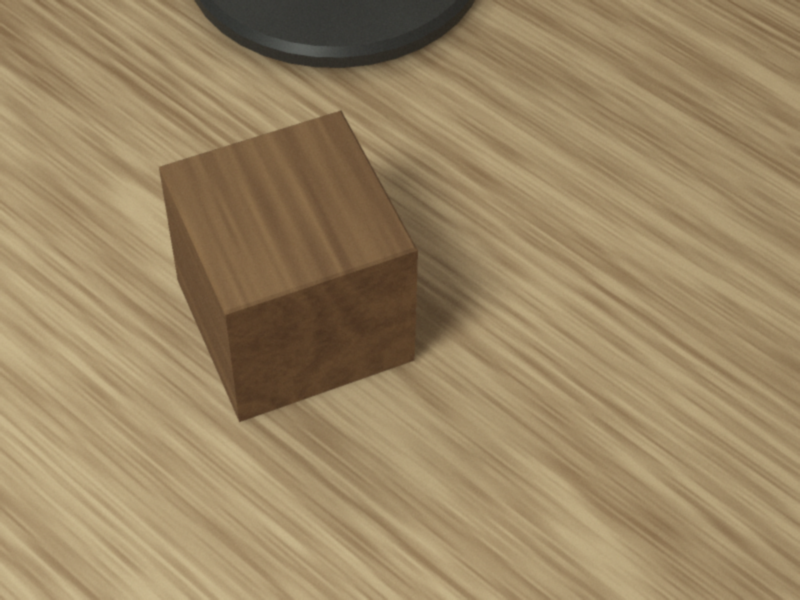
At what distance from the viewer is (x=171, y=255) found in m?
0.408

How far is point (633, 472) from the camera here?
37.4cm

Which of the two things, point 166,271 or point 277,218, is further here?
point 166,271

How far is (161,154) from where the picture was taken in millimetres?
427

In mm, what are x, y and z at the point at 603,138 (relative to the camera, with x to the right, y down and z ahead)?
(53, -42, 432)

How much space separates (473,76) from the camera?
44.4 centimetres

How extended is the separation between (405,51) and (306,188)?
9.3cm

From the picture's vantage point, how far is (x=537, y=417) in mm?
382

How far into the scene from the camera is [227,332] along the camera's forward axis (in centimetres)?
35.0

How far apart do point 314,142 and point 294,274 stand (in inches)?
1.45

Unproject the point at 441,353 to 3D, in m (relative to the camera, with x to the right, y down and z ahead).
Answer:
(0.010, 0.013, 0.392)

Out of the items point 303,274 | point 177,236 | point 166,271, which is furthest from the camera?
point 166,271

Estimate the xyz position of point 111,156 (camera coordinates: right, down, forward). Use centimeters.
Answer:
(-7.4, -3.7, 42.6)

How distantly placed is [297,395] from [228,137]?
3.29 inches

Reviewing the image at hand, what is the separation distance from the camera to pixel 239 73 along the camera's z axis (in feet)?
1.456

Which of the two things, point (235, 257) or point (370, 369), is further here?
point (370, 369)

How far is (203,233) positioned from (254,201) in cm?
1.4

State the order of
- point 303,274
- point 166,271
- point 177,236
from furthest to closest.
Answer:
1. point 166,271
2. point 177,236
3. point 303,274

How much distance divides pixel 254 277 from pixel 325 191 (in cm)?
2.7

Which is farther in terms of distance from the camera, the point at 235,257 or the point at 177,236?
the point at 177,236

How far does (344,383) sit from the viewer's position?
15.16 inches

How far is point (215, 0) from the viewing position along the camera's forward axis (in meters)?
0.448

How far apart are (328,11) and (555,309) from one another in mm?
108
